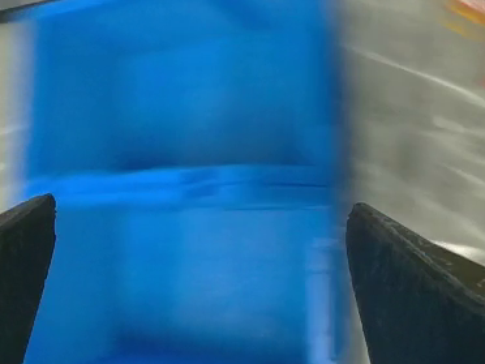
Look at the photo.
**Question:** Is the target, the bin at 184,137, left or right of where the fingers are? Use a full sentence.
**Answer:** To bring the tool in line with the bin at 184,137, nudge it left.

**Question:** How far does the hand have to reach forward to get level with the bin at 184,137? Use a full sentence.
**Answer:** The bin at 184,137 lies ahead of the gripper tips, along the gripper axis, by 22.2 centimetres.

